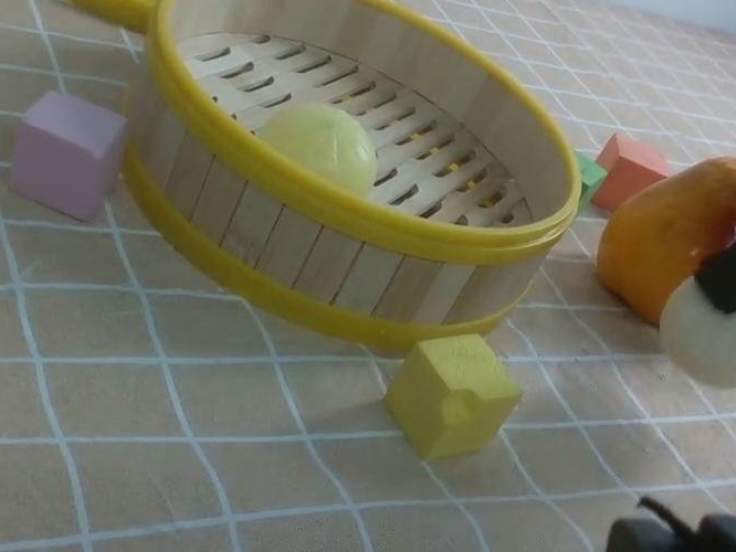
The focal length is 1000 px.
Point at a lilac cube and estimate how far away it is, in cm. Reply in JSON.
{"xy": [70, 140], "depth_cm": 40.2}
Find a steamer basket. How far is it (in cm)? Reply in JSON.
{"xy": [399, 267], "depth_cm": 41.2}
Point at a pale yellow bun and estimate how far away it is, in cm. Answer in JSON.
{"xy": [723, 345], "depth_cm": 45.2}
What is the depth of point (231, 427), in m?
0.37
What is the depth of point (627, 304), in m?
0.55
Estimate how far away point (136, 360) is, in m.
0.38
